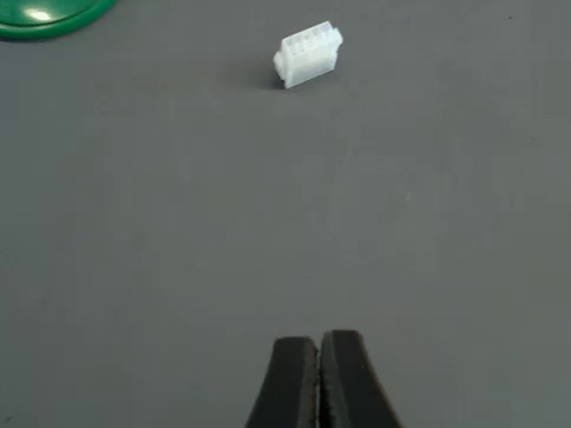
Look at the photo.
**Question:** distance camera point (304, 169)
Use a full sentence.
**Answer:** Point (304, 169) lies at roughly 31 centimeters from the camera.

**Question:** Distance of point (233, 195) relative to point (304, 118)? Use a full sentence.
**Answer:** The distance of point (304, 118) from point (233, 195) is about 5 centimeters.

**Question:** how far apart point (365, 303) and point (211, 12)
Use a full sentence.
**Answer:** The distance separating point (365, 303) and point (211, 12) is roughly 16 centimeters.

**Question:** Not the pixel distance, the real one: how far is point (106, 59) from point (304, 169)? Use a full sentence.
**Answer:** Point (106, 59) and point (304, 169) sit about 10 centimeters from each other.

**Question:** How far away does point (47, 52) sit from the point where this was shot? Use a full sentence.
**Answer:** Looking through the camera, point (47, 52) is about 32 centimeters away.

